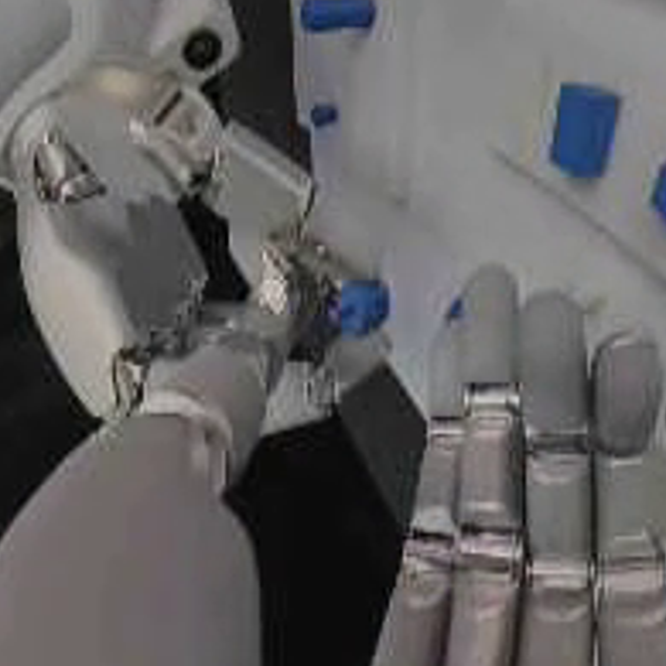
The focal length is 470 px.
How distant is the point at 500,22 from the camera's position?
16.8 centimetres

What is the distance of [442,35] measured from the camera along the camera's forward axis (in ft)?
0.666

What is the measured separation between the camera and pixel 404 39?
22.8cm

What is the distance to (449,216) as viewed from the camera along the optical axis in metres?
0.241

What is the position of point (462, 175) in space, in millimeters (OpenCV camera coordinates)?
(62, -63, 221)

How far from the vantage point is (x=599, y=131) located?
0.420 ft

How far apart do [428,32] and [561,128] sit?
0.106 metres

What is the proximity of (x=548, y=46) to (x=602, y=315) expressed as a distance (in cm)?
8.2

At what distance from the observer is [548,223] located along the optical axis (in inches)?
6.97

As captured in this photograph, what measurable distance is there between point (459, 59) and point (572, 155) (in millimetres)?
86

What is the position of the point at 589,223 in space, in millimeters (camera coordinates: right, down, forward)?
(94, -36, 157)

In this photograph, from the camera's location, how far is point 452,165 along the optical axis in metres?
0.225

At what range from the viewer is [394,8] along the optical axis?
22.7 centimetres

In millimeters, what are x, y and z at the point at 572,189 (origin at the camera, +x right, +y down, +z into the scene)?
(85, -44, 154)

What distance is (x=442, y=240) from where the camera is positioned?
25.2 cm
